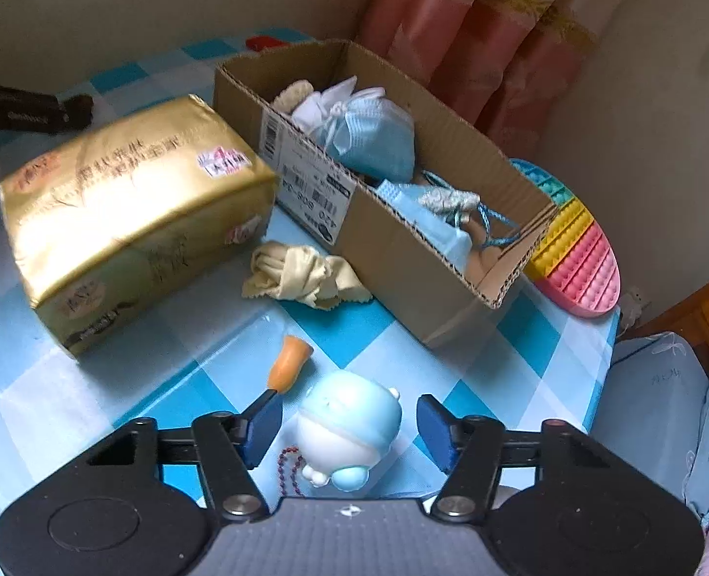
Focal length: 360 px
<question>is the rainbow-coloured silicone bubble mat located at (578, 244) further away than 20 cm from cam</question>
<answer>yes</answer>
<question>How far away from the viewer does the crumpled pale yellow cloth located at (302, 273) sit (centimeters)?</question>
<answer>18.7</answer>
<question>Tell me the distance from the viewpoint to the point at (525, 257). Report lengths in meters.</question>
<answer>0.194</answer>
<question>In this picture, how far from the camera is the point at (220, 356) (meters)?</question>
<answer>0.178</answer>
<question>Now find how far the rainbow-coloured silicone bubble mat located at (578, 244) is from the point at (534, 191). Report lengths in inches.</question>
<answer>5.8</answer>
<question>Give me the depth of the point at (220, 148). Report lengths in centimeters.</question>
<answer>16.8</answer>
